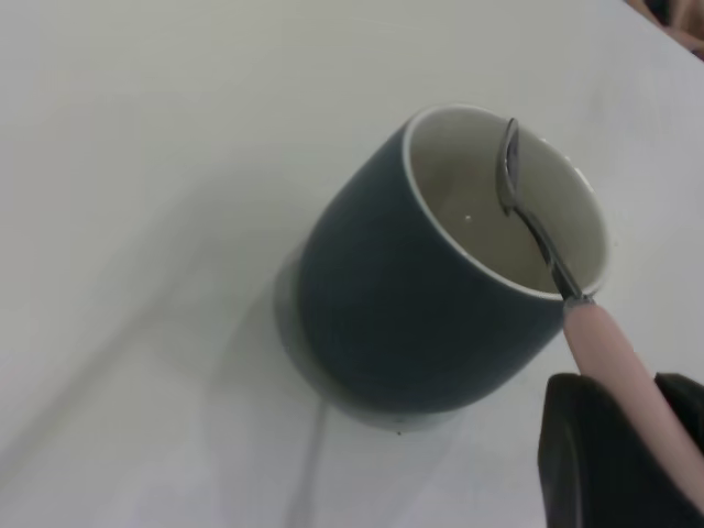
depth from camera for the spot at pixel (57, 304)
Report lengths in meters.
About 0.22m from the camera.
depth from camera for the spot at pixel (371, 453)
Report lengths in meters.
About 0.24m from the camera.
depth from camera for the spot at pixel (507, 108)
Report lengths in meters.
About 0.42m from the camera.
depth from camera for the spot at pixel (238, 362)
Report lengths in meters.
About 0.24m from the camera.
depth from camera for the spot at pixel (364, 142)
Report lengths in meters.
About 0.34m from the camera.
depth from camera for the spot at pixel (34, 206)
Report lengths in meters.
About 0.24m from the camera.
